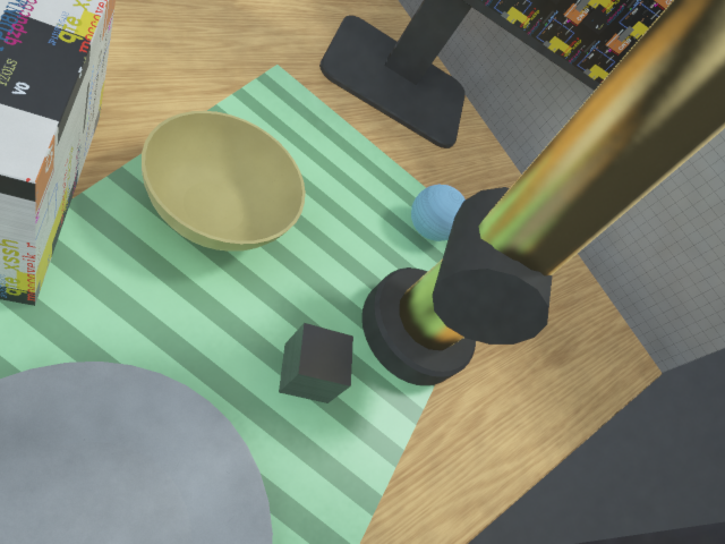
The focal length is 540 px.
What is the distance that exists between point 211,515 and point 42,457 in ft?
0.403

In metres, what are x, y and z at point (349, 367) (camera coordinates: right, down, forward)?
(-0.011, 0.082, 0.466)

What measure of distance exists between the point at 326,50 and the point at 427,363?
1.526 ft

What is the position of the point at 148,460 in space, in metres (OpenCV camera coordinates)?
(-0.157, 0.139, 0.398)

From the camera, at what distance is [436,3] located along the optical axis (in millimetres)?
711

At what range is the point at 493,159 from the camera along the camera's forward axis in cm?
82.2

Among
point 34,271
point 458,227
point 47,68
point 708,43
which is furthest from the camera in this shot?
point 458,227

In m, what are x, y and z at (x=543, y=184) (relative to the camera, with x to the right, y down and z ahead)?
(0.124, -0.060, 0.377)

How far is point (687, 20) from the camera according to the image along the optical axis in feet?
0.935

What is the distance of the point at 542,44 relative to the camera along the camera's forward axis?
0.712m

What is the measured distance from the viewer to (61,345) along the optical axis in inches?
16.24

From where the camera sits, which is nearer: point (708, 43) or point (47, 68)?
point (708, 43)

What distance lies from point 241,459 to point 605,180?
32.3 centimetres

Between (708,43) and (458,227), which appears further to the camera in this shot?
(458,227)

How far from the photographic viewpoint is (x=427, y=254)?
0.651m

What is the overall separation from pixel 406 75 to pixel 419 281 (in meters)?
0.402

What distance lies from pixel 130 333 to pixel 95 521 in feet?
0.464

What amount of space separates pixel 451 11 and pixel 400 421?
0.526 meters

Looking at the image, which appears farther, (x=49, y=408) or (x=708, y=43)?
(x=49, y=408)

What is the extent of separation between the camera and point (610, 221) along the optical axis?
379 millimetres

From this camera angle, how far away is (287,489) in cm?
43.9

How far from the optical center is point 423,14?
72.5cm

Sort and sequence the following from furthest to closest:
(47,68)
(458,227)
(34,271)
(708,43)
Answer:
1. (458,227)
2. (34,271)
3. (47,68)
4. (708,43)
